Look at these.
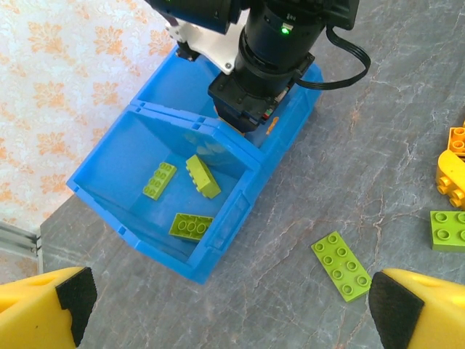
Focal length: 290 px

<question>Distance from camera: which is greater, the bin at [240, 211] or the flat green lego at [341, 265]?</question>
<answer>The bin</answer>
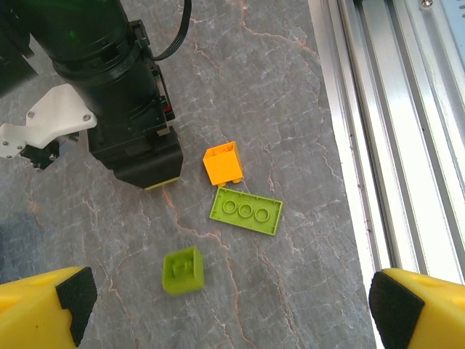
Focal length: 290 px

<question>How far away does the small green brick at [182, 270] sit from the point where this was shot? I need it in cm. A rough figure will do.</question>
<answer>25 cm</answer>
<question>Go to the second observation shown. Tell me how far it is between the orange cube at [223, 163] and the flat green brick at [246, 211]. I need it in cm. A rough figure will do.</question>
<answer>5 cm</answer>
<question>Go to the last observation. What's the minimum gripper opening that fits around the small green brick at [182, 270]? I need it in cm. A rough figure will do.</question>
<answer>4 cm</answer>
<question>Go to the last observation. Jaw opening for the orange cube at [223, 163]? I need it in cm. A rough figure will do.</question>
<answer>3 cm</answer>
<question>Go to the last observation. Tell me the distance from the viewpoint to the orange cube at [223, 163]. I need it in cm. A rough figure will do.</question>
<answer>27 cm</answer>
